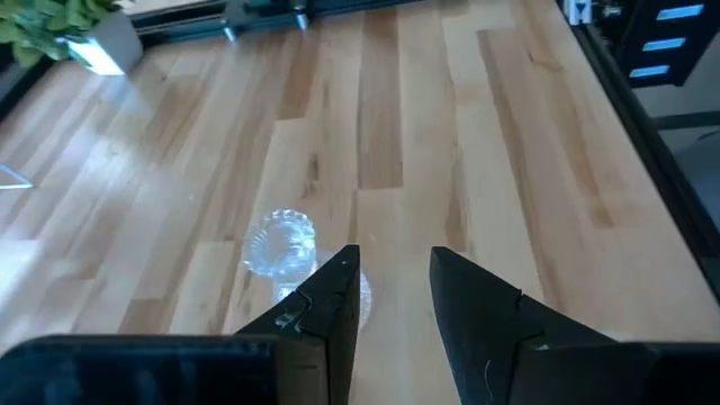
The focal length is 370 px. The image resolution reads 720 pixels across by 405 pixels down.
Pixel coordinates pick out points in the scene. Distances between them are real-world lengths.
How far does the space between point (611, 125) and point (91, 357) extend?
37.4cm

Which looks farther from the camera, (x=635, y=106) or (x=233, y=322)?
(x=635, y=106)

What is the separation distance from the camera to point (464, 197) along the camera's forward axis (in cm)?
29.4

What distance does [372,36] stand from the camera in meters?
0.456

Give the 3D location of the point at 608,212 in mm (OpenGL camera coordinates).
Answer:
(180, -5, -265)

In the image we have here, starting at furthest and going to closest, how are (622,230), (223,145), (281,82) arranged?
1. (281,82)
2. (223,145)
3. (622,230)

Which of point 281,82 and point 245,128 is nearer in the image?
point 245,128

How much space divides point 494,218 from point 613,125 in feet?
0.467

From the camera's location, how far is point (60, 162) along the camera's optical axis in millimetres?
419

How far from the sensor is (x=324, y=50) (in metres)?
0.459

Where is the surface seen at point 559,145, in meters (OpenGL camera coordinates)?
(0.167, 0.050, -0.307)

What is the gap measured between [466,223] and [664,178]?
0.499 ft

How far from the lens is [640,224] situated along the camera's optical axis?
255 millimetres

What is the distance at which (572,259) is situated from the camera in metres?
0.249

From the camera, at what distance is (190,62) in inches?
19.77

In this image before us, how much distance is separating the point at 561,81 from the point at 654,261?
0.193m

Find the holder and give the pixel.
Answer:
(279, 241)

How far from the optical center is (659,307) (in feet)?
0.728
